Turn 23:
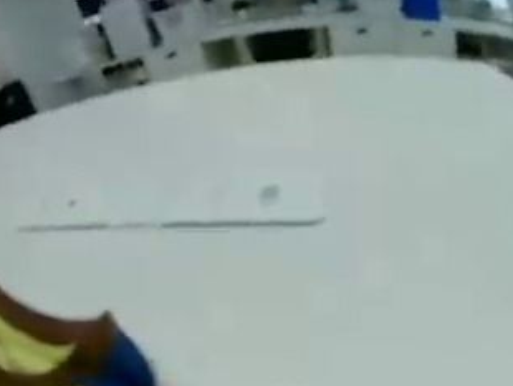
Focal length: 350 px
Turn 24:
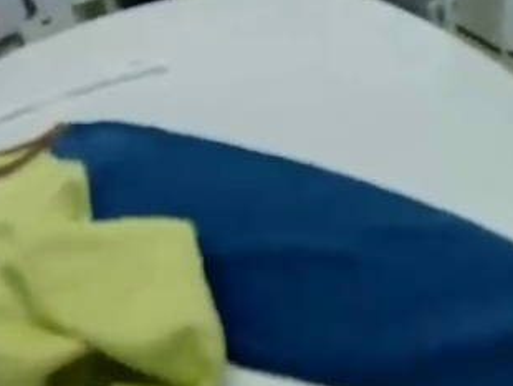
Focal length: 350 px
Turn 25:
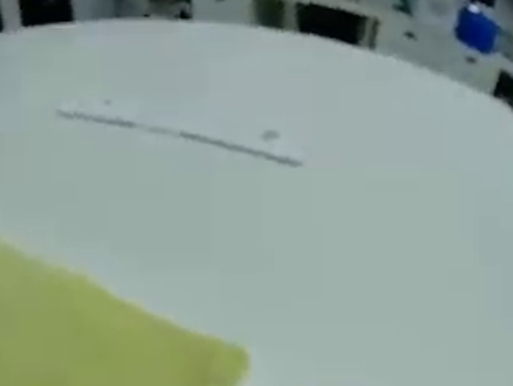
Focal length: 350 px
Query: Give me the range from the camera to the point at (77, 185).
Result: 25.8 centimeters, roughly.
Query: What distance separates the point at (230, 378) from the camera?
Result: Somewhere near 15.1 centimeters.
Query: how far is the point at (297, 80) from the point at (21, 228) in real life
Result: Around 42.8 centimeters.
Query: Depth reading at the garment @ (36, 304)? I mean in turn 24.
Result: Looks like 11.6 centimeters.
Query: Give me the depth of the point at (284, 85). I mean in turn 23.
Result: The point at (284, 85) sits about 53.8 centimeters away.
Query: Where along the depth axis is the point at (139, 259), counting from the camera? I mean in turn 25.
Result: Depth: 20.6 centimeters.
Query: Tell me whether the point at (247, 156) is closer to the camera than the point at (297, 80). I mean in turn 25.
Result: Yes
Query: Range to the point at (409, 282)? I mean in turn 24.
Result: Depth: 14.5 centimeters.
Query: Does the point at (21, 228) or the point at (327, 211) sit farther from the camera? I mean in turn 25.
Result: The point at (327, 211) is farther.
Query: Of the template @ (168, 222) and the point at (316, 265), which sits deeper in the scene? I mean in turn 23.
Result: The template @ (168, 222) is the farther one.
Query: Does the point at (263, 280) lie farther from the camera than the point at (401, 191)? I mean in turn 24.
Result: No
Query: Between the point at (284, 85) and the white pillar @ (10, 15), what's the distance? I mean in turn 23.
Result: About 258.5 centimeters apart.
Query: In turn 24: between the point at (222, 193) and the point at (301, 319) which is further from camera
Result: I think the point at (222, 193).
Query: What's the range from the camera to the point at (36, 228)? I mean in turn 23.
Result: It's 29.2 centimeters away.
